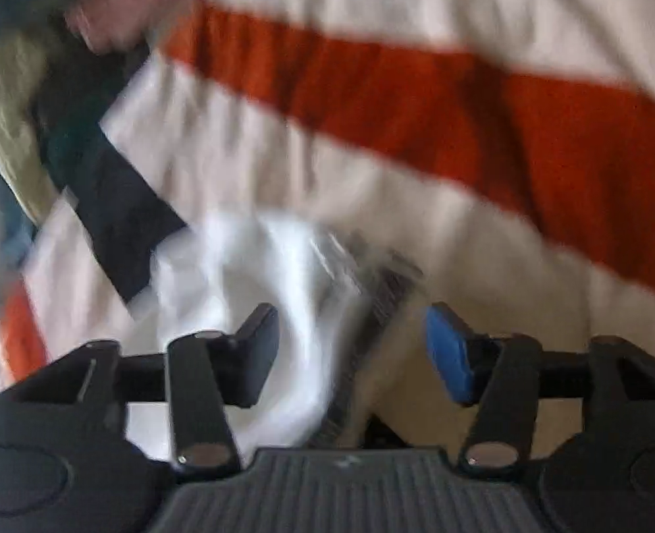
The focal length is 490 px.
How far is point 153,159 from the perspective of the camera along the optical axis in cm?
50.0

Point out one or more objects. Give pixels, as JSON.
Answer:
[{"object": "dark band", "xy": [373, 319]}]

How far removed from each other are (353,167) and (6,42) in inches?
57.63

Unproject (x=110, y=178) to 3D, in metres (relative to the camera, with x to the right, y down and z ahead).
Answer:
(-0.264, -0.099, 0.546)

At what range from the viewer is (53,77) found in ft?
3.634

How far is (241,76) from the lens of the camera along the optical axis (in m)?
0.462

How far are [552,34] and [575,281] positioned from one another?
160 millimetres

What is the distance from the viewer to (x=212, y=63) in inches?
19.90

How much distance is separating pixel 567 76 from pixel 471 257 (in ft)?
0.392

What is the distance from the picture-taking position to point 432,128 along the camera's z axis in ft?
0.950

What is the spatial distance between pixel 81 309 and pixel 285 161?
0.293m

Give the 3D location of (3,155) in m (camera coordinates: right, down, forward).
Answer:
(-0.957, -0.290, 1.183)

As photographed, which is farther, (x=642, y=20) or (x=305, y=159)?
(x=305, y=159)

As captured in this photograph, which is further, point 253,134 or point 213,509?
point 253,134

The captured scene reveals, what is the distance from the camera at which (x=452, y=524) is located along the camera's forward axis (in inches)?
2.01

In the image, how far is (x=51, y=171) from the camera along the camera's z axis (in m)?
1.109

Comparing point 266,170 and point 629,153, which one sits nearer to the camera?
point 629,153

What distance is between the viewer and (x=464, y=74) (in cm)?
28.9
